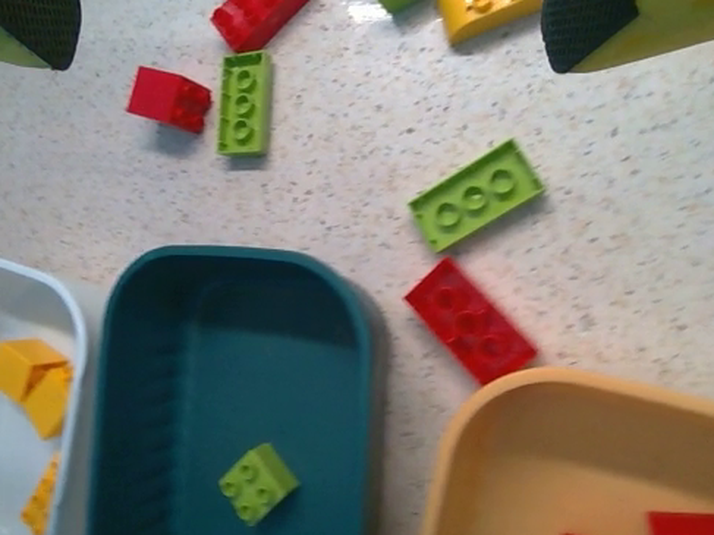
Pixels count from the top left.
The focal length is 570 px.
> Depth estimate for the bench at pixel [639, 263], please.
about 27.9 cm
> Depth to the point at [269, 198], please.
about 35.6 cm
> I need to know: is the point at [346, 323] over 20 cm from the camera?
yes
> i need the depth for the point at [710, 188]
about 26.9 cm
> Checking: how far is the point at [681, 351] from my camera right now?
about 27.2 cm
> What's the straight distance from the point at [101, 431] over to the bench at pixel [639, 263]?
about 29.7 cm
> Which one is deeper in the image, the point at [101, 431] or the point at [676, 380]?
the point at [101, 431]
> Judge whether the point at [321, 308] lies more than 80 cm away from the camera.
no
